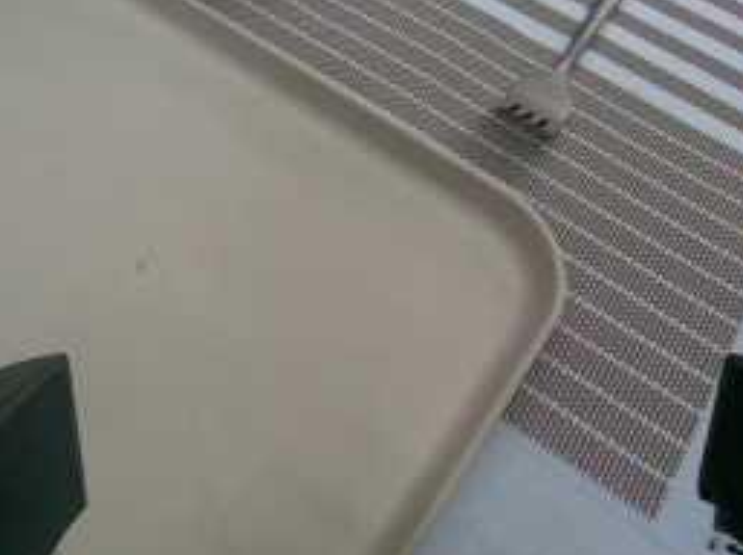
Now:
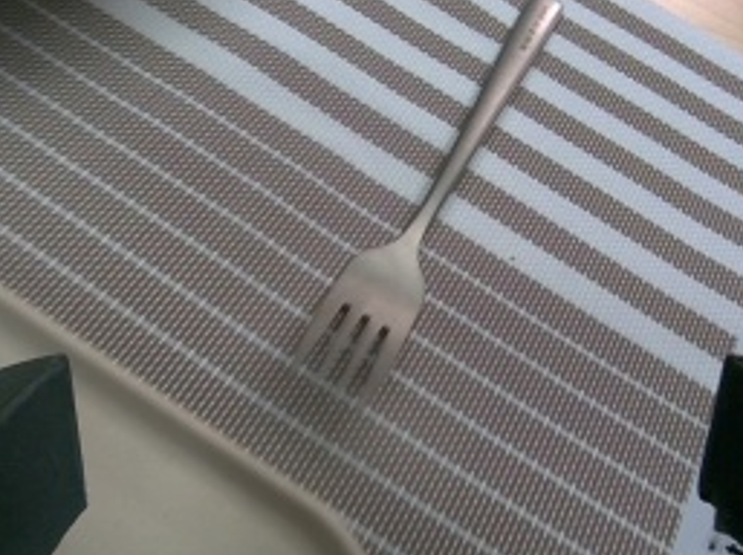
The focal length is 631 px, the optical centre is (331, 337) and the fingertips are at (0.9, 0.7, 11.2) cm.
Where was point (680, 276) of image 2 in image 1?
out of view
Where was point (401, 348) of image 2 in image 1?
[557, 133]
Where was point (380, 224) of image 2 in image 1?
[535, 64]
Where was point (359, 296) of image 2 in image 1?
[525, 103]
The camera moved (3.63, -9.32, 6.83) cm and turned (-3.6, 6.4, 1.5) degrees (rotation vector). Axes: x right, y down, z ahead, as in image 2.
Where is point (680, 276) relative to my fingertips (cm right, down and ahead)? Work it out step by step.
In image 1: out of view, so can't triangulate
Depth ≈ 19.5 cm
Right of the camera = (x - centre x) · depth / focal length = (680 - 331) · 19.5 / 631 = 10.8 cm
Down from the camera = (y - centre y) · depth / focal length = (276 - 337) · 19.5 / 631 = -1.9 cm
From the fingertips = (right, down, depth) - fingertips = (10.8, -1.9, 19.5) - (0.9, 0.7, 11.2) = (9.9, -2.6, 8.3) cm
Between the fingers? no
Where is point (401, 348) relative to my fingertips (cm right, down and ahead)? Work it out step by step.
In image 1: (557, 133)
Lens distortion: small
Corrected for the turn = (557, 133) rotated by (3.6, -6.4, -1.5) degrees = (479, 91)
Parallax in y = 91 - 348 = -257 px
Pixels from centre = 91 - 337 = -246 px
Depth = (focal length · move down - pixels from centre · move ahead) / parallax = (631 · (-9.32) - (-246) · 6.83) / (-257) = (-5880.92 - (-1680.18)) / (-257) = -4200.74 / (-257) = 16.3 cm
Right of the camera = (x - centre x) · depth / focal length = (401 - 331) · 16.3 / 631 = 1.8 cm
Down from the camera = (y - centre y) · depth / focal length = (348 - 337) · 16.3 / 631 = 0.3 cm
From the fingertips = (right, down, depth) - fingertips = (1.8, 0.3, 16.3) - (0.9, 0.7, 11.2) = (0.9, -0.4, 5.1) cm
Between the fingers? no
